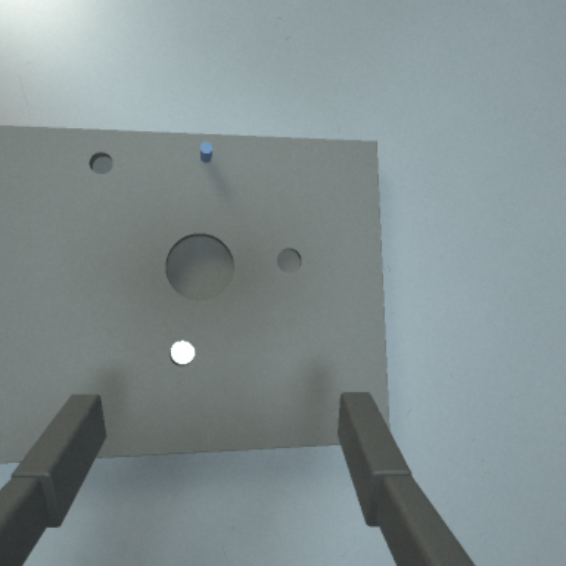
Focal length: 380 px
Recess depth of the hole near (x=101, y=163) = 0.2 in
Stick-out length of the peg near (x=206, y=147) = 0.4 in
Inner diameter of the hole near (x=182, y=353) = 0.4 in
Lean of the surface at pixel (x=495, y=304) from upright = 90°
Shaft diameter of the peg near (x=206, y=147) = 0.2 in
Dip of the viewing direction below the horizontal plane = 77°
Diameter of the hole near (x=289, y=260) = 0.4 in
